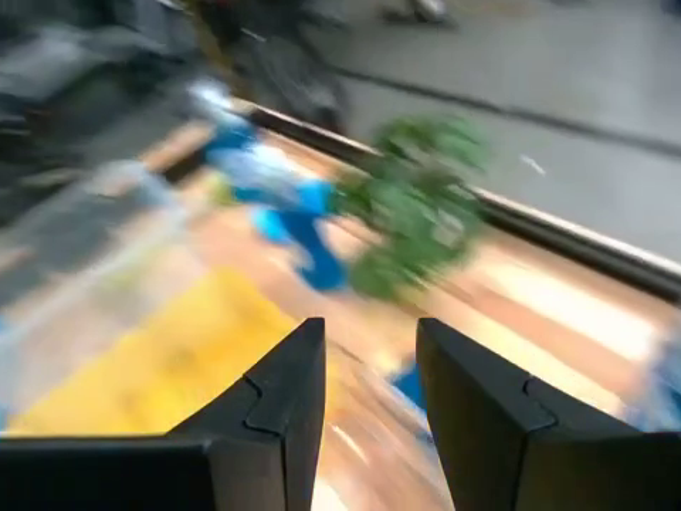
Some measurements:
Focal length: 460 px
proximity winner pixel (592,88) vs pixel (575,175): Pixel (575,175)
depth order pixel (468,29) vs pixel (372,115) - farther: Pixel (468,29)
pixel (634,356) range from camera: 0.35 metres
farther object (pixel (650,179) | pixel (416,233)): Pixel (650,179)
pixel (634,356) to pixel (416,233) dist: 0.19 metres
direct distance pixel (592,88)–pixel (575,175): 0.59 metres
